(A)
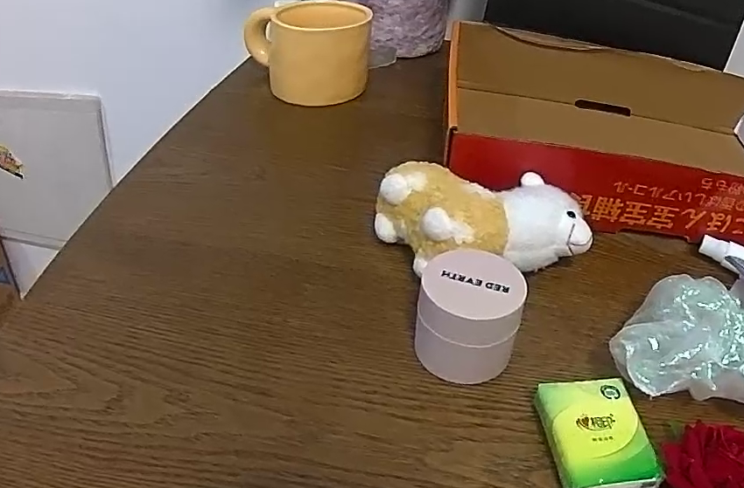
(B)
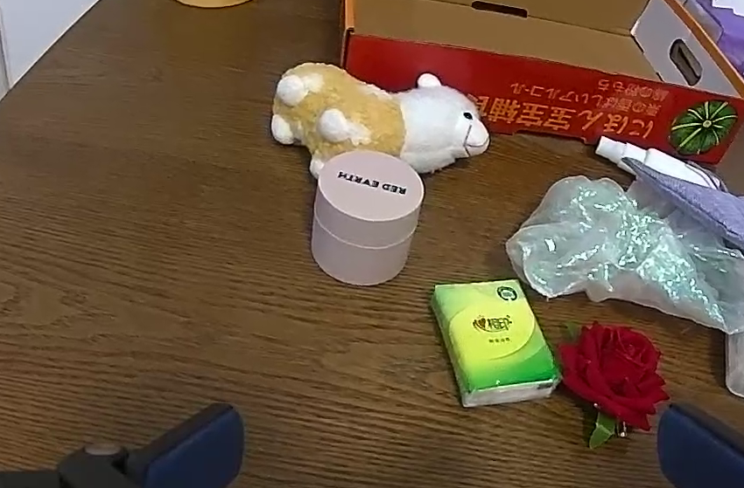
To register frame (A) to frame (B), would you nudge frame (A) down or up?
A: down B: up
B
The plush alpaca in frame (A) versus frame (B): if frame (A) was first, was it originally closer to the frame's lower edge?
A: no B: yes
B
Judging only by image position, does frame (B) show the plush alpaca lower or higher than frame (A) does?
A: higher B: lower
A
